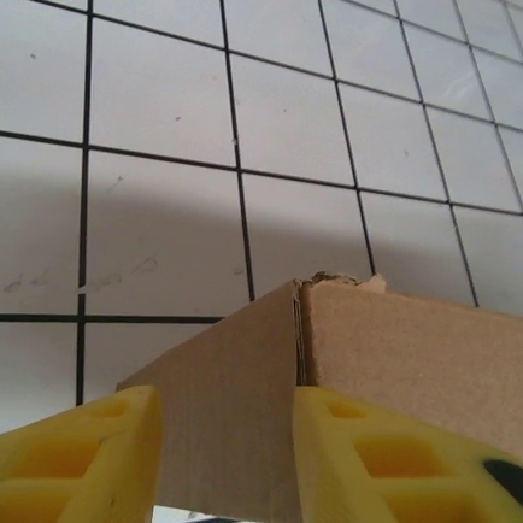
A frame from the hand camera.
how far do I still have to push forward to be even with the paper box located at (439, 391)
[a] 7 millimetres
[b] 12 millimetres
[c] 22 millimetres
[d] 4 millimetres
[c]
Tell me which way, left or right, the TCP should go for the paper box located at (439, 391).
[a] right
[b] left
[a]
